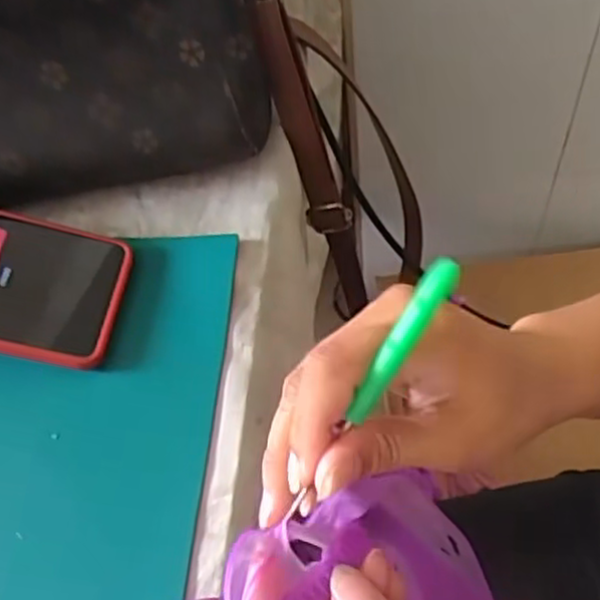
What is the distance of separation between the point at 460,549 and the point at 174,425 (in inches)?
6.72

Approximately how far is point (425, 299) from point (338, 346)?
3.2 cm

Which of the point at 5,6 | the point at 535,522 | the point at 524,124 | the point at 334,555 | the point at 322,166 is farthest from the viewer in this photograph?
the point at 524,124

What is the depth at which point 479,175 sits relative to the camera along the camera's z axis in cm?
94.0

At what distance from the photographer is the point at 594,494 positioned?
0.456m

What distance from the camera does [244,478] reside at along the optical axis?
1.132 ft

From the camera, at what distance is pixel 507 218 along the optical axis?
100.3 cm

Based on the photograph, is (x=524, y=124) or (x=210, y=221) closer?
(x=210, y=221)

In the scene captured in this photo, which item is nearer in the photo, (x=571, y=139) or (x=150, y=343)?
(x=150, y=343)

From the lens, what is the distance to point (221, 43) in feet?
1.329

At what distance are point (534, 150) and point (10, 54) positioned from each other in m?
0.683

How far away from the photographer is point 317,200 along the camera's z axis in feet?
1.648

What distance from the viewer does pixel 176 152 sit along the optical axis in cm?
44.0

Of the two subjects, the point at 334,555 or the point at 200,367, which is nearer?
the point at 334,555

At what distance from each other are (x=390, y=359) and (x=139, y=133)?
0.818 ft

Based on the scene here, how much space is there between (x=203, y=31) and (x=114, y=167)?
9.2cm

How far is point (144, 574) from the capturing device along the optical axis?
34.7cm

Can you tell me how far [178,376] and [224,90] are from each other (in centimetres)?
15.7

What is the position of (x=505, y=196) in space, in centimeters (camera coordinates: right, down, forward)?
(27.3, -13.7, 97.0)

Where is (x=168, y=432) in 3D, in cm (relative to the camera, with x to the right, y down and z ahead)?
(-6.8, 6.9, 38.2)

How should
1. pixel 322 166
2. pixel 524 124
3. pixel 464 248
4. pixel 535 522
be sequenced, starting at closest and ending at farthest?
pixel 535 522, pixel 322 166, pixel 524 124, pixel 464 248

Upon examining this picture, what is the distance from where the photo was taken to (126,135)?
430 millimetres

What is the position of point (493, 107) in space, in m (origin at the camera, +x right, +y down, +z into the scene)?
(0.227, -0.223, 0.866)
